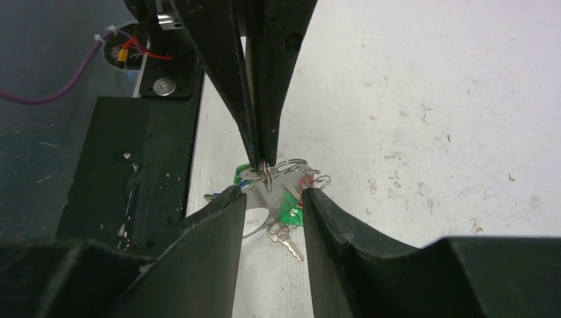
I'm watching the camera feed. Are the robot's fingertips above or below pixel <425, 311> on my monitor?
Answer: Above
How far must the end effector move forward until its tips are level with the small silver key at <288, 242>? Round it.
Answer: 6 cm
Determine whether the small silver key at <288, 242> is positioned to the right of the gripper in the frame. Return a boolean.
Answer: True
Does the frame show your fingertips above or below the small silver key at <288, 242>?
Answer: Above
